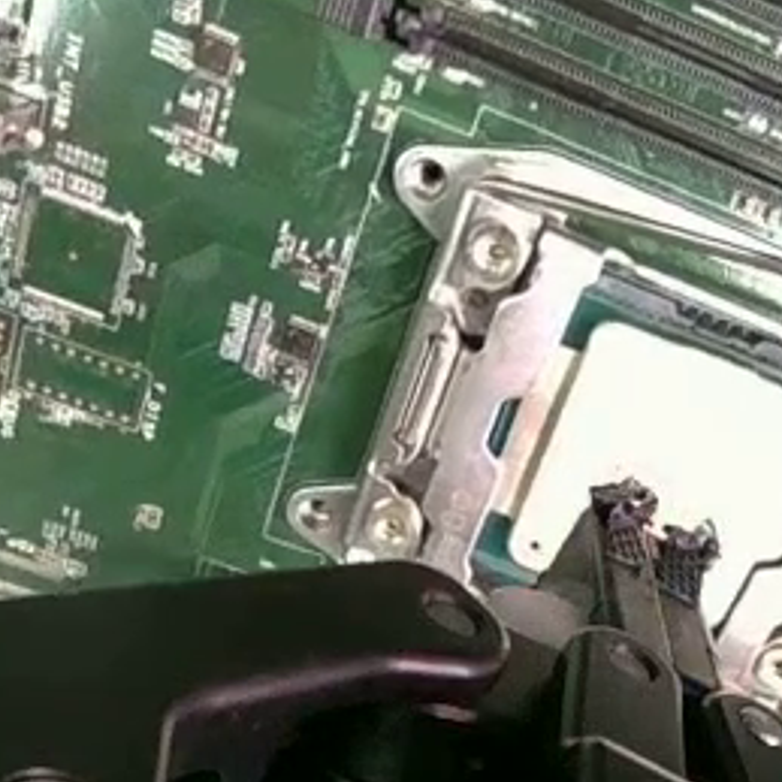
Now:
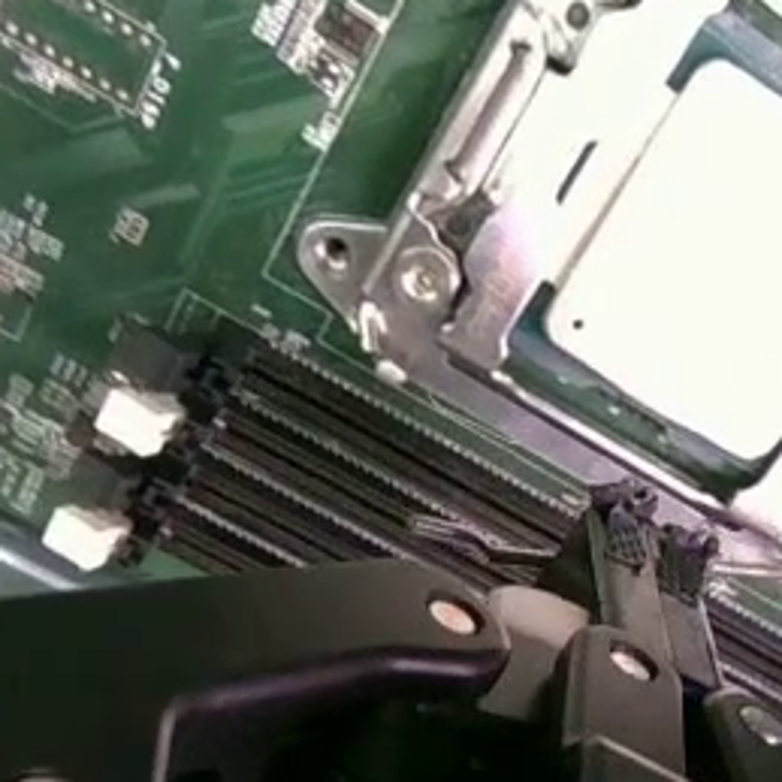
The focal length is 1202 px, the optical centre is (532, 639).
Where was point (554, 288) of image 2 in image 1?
[508, 518]
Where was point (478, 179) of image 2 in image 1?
[421, 442]
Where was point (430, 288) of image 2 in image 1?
[398, 532]
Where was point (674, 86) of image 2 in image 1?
[573, 345]
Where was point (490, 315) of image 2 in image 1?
[452, 546]
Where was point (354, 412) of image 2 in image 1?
hidden
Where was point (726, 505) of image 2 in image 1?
hidden
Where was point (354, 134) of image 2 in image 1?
[316, 417]
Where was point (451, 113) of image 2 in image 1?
[389, 393]
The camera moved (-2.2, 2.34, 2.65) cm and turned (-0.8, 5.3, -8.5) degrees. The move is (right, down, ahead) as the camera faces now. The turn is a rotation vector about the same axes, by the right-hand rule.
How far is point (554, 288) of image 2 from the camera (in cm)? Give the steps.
Match in image 1: (508, 518)
Lens distortion: small
With the camera's turn undone = (508, 518) rotated by (0.8, -5.3, 8.5) degrees = (416, 490)
Parallax in y = 490 - 288 = 202 px
Pixels from centre = 490 - 639 = -149 px
Depth = (focal length × move down - pixels from centre × move ahead) / parallax = (1202 × 2.34 - (-149) × 2.65) / 202 = (2812.68 - (-394.85)) / 202 = 3207.53 / 202 = 15.9 cm
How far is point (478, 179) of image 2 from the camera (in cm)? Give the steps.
Match in image 1: (421, 442)
Lens distortion: small
With the camera's turn undone = (421, 442) rotated by (0.8, -5.3, 8.5) degrees = (340, 400)
Parallax in y = 400 - 179 = 221 px
Pixels from centre = 400 - 639 = -239 px
Depth = (focal length × move down - pixels from centre × move ahead) / parallax = (1202 × 2.34 - (-239) × 2.65) / 221 = (2812.68 - (-633.35)) / 221 = 3446.03 / 221 = 15.6 cm
